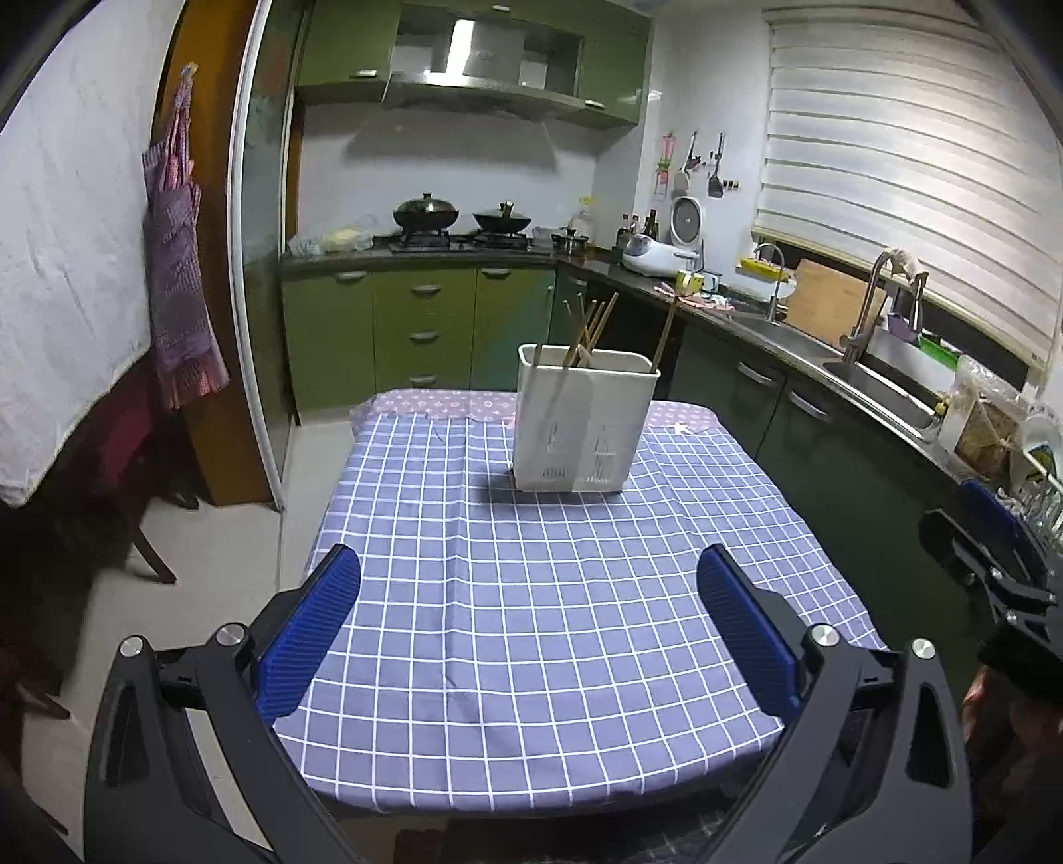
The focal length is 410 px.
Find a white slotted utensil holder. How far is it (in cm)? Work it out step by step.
Position in the image: (585, 425)
Edge pixels: (516, 417), (644, 422)
Size in the image = sqrt((644 - 516)^2 + (422 - 417)^2) = 128 px
True size: about 14.1 cm
Depth = focal length * true size / size in the image = 410 * 14.1 / 128 = 45.2 cm
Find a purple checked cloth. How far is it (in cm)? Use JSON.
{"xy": [545, 598], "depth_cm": 35.1}
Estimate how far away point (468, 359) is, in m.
1.98
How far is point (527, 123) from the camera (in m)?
1.86
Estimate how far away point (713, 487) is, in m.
0.52
